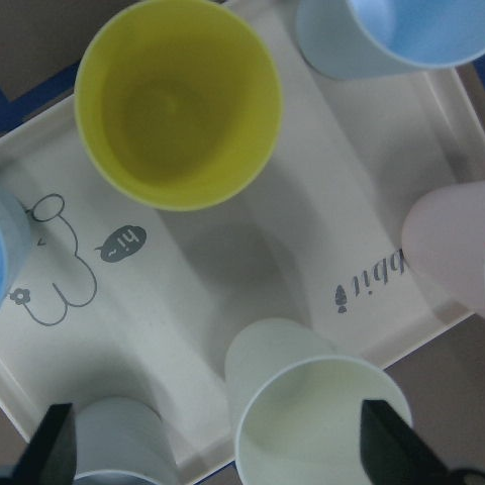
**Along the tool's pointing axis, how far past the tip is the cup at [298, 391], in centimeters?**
About 10.7 centimeters along the axis.

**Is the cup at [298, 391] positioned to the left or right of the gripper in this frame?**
I'd say right.

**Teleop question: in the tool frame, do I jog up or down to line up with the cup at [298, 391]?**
Go down.

